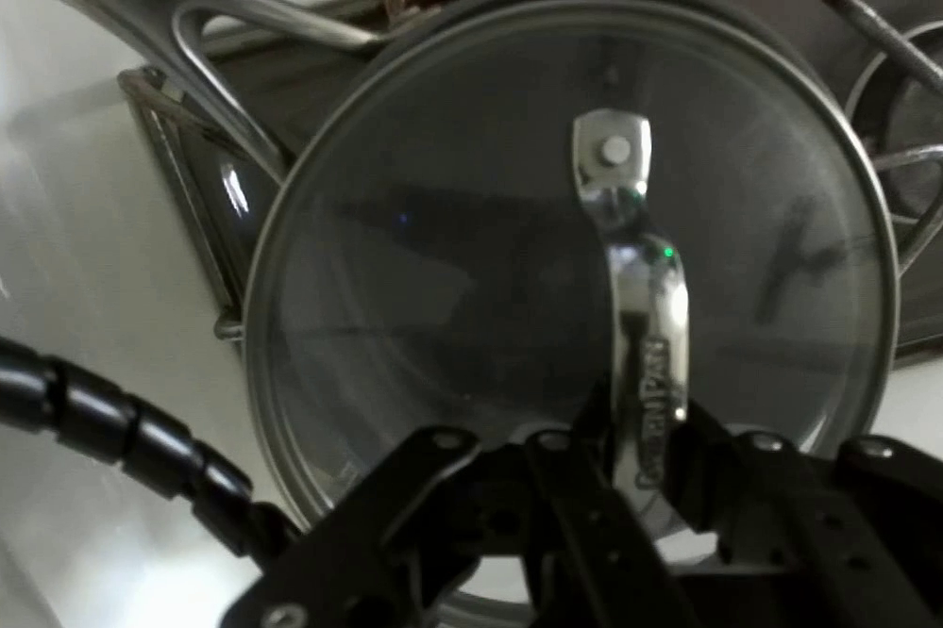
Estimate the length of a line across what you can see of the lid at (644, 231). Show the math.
Physical size ≈ 16.7 cm
Edges: (251, 285), (880, 199)
Size in pixels = √((880 − 251)² + (285 − 199)²) = 635 px
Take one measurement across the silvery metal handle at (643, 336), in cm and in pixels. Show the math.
Physical size ≈ 8.4 cm
Edges: (614, 111), (662, 477)
Size in pixels = √((662 − 614)² + (477 − 111)²) = 369 px
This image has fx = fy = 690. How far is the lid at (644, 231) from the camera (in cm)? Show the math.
Depth = focal length × physical size ÷ size in pixels = 690 × 16.7 ÷ 635 = 18.1 cm
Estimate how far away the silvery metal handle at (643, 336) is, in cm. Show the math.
Depth = focal length × physical size ÷ size in pixels = 690 × 8.4 ÷ 369 = 15.7 cm
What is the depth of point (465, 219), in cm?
18.1
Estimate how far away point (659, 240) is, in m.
0.149
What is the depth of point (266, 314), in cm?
18.4
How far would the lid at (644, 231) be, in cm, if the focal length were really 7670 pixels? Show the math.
Depth = focal length × physical size ÷ size in pixels = 7670 × 16.7 ÷ 635 = 201.7 cm
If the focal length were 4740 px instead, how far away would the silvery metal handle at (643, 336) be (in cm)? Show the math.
Depth = focal length × physical size ÷ size in pixels = 4740 × 8.4 ÷ 369 = 107.9 cm
